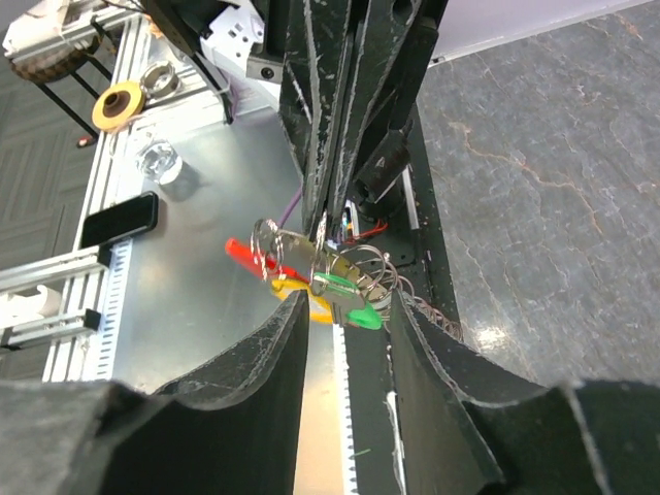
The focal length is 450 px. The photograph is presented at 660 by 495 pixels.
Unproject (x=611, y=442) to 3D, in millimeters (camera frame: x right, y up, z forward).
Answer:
(20, -14, 30)

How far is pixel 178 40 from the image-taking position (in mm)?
494

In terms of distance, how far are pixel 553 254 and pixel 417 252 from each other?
0.165 m

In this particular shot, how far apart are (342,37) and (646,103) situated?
1.932 ft

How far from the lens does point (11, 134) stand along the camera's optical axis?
102.38 inches

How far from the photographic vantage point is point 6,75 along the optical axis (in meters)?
2.926

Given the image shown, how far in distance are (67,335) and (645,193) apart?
82.2 centimetres

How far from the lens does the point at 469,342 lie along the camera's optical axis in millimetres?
506

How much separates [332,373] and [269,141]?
40.3 centimetres

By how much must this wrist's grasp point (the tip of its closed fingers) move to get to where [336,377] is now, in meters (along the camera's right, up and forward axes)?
(0.002, -0.140, 0.388)

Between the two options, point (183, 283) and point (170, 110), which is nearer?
point (183, 283)

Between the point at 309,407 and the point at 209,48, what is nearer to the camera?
the point at 209,48

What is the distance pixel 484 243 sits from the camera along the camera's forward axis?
550 mm

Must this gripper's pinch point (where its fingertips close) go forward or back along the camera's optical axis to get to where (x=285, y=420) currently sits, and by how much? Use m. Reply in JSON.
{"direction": "back", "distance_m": 0.055}

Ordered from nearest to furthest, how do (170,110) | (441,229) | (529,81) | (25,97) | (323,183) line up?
1. (323,183)
2. (441,229)
3. (529,81)
4. (170,110)
5. (25,97)

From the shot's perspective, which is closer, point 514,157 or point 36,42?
point 514,157

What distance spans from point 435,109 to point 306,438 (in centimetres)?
49.4

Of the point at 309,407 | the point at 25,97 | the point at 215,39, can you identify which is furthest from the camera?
the point at 25,97

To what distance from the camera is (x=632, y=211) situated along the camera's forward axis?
1.657 ft

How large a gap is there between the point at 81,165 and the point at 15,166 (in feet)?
1.597

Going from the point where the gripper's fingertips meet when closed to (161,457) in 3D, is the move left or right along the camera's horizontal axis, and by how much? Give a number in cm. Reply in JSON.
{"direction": "left", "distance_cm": 2.3}

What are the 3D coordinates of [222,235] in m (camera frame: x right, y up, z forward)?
(-0.165, 0.018, 0.695)

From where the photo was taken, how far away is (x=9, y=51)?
3.827 ft

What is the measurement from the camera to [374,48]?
0.496 feet

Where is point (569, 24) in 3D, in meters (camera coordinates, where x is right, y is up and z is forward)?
(0.365, 0.340, 0.652)

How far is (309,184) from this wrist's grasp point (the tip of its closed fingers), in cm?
4.2

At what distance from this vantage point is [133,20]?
107.9 cm
